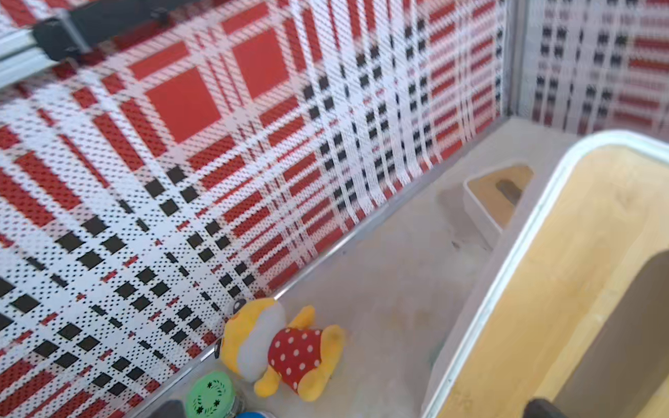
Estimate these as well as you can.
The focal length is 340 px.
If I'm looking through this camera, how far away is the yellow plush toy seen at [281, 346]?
The yellow plush toy seen at [281, 346] sits about 49.4 cm away.
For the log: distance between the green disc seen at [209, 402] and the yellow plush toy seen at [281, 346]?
approx 12.0 cm
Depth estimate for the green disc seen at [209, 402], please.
Close to 48.2 cm.
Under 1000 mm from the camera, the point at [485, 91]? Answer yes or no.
yes
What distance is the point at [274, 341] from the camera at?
It's 50.1 cm away.
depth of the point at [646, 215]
Estimated at 13.3 cm.
